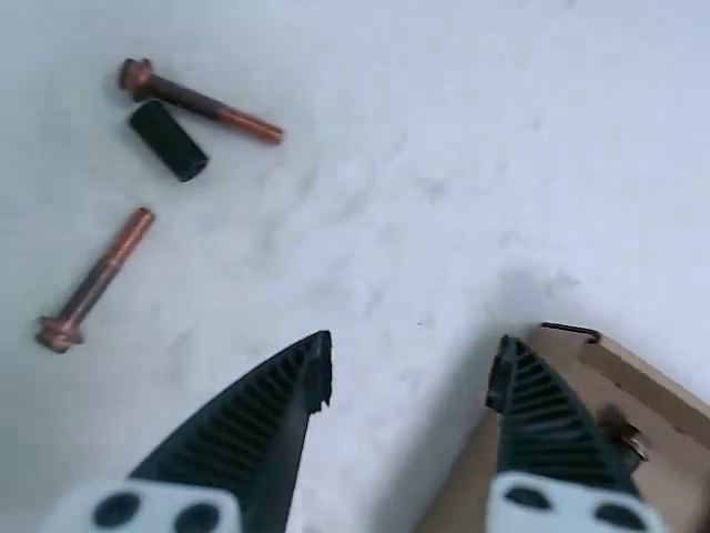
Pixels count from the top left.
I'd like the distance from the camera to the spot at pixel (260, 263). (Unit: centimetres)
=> 24.3 cm.
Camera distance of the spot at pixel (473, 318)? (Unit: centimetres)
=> 25.7 cm.
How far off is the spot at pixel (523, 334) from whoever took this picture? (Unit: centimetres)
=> 26.1 cm.
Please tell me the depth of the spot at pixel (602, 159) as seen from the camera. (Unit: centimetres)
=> 26.7 cm.
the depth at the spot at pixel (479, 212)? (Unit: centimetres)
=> 25.7 cm.
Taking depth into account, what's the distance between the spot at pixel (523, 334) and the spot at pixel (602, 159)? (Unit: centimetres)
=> 10.3 cm.
